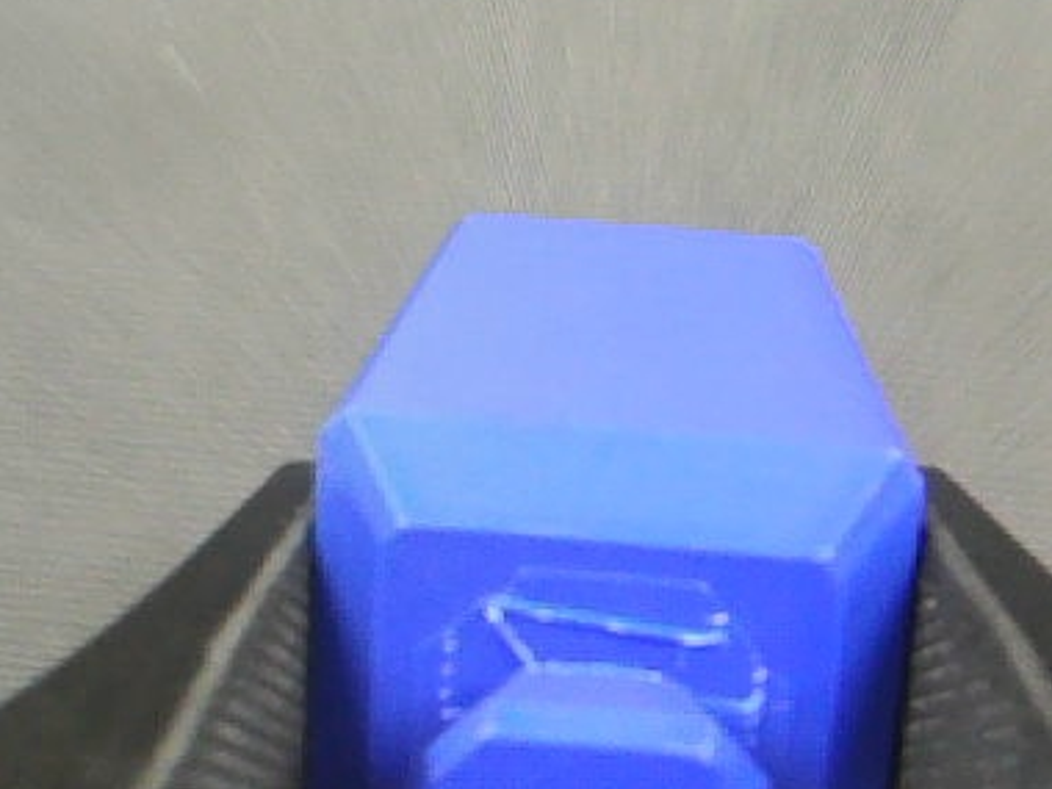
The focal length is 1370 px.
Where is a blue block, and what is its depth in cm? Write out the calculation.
Pixel: (621, 491)
Opposite edges: (320, 570), (907, 593)
Apparent size = √((907 − 320)² + (593 − 570)²) = 587 px
Real size ≈ 4.4 cm
Distance = focal length × real size ÷ apparent size = 1370 × 4.4 ÷ 587 = 10.3 cm
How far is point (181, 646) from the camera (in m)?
0.087
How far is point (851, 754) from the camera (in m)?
0.102
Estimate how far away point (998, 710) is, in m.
0.087
